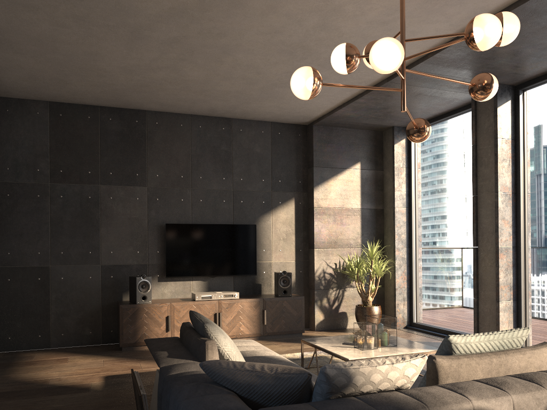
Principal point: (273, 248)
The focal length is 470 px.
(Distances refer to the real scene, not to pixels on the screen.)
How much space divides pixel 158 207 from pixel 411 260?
3731 mm

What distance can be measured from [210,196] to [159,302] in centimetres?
166

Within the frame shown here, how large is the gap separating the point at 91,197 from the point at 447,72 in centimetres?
442

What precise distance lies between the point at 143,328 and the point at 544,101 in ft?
16.9

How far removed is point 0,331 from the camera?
18.4 feet

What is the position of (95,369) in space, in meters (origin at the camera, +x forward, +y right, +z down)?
(4.76, -1.80, 1.23)

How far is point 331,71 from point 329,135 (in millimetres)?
2048

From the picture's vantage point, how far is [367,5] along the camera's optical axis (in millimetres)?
3596

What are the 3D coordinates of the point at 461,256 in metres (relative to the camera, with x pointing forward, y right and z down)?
(6.13, 2.44, 0.11)

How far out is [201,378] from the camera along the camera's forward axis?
88.2 inches

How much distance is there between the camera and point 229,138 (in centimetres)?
663

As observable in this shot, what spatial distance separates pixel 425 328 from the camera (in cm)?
675

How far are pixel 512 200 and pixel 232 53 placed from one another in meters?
3.42

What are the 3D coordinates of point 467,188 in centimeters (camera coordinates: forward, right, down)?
(603, 247, -76)

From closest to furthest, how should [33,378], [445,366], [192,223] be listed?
1. [445,366]
2. [33,378]
3. [192,223]

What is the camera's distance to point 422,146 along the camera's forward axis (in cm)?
684

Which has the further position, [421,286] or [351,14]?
[421,286]

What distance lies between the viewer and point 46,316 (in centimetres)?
580

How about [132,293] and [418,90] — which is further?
[132,293]

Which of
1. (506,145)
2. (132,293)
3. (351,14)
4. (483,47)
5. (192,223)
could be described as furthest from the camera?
(192,223)

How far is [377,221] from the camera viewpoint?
726 centimetres

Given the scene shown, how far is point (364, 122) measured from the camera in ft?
22.2
